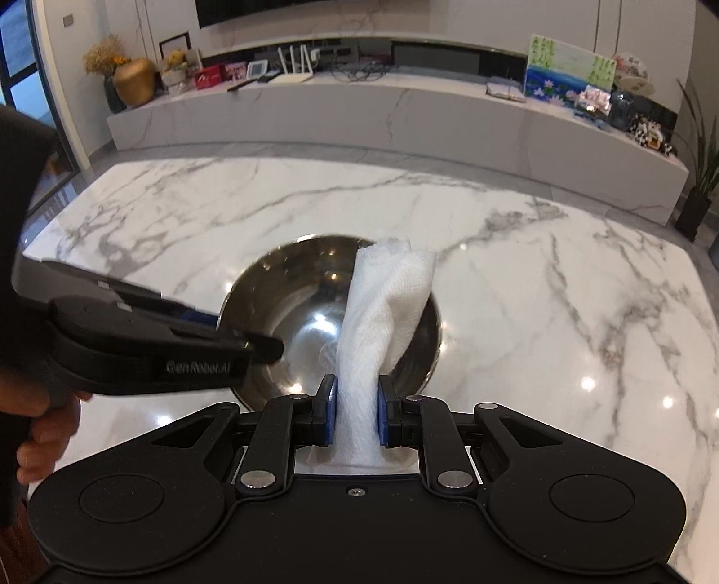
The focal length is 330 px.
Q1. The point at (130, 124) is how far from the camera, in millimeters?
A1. approximately 1653 mm

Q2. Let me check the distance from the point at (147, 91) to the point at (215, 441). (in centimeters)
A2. approximately 246.7 cm

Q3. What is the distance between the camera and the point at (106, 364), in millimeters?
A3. approximately 75 mm

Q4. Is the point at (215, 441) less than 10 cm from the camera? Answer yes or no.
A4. yes

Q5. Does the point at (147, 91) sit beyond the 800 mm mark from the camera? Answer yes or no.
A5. yes

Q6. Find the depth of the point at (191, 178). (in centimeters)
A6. approximately 48.6 cm

